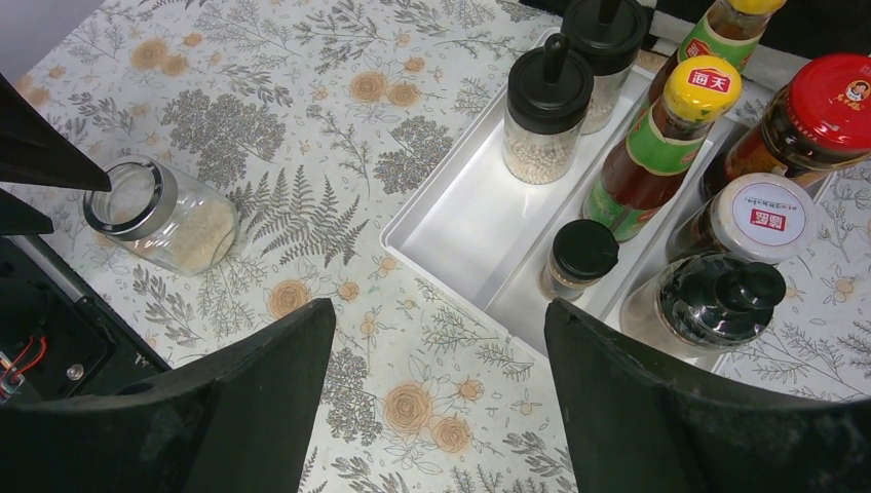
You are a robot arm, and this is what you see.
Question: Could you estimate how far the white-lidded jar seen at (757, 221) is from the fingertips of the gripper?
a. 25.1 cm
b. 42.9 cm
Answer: a. 25.1 cm

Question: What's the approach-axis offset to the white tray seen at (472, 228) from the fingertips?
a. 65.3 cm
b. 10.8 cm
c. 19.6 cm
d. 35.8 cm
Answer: c. 19.6 cm

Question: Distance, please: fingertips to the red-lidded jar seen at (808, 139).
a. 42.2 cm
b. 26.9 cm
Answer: b. 26.9 cm

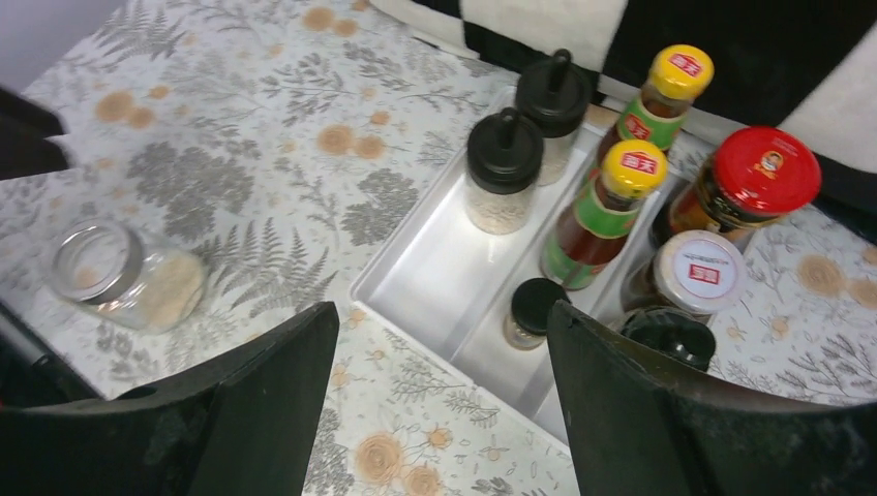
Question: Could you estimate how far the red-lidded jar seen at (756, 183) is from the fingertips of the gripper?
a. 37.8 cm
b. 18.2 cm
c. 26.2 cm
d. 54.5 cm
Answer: c. 26.2 cm

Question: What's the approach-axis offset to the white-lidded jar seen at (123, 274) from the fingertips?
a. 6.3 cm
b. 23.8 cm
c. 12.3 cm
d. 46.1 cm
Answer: c. 12.3 cm

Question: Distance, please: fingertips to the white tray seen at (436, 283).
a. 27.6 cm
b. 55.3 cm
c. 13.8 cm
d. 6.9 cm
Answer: a. 27.6 cm

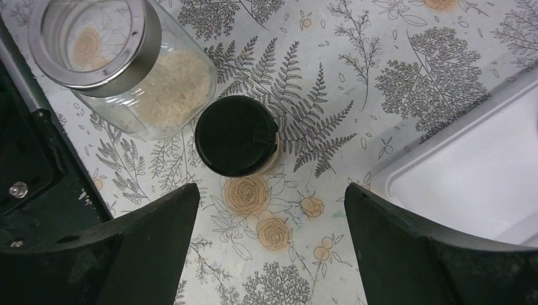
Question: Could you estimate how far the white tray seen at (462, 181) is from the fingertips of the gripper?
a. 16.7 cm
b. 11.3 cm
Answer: a. 16.7 cm

